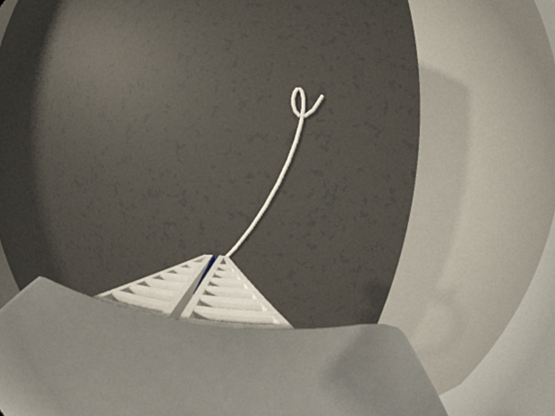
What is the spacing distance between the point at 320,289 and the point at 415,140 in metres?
0.196

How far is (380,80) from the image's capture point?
17.0 centimetres

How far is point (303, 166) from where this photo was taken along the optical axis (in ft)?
0.635

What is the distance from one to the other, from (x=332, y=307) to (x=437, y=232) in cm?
146.1

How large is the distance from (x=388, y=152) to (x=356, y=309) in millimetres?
194

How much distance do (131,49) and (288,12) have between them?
6.78 inches

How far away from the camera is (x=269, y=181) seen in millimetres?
196

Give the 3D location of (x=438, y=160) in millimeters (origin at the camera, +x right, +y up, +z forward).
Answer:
(1036, 307, 1092)

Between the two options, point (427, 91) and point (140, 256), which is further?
point (427, 91)

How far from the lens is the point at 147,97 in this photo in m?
0.169

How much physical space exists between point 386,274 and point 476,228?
72.49 inches

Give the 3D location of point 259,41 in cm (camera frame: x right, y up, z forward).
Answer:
(-1.8, 15.6, 15.9)

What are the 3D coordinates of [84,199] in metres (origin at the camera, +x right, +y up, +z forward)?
(-0.245, 0.010, 0.195)

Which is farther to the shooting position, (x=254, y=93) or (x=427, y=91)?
(x=427, y=91)

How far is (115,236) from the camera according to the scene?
20.9 centimetres

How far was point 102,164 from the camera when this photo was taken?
185 mm

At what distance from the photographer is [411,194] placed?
20.3cm

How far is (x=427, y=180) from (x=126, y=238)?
1472 mm

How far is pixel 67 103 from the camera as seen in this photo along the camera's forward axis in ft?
0.520

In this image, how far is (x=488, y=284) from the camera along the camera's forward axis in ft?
4.779
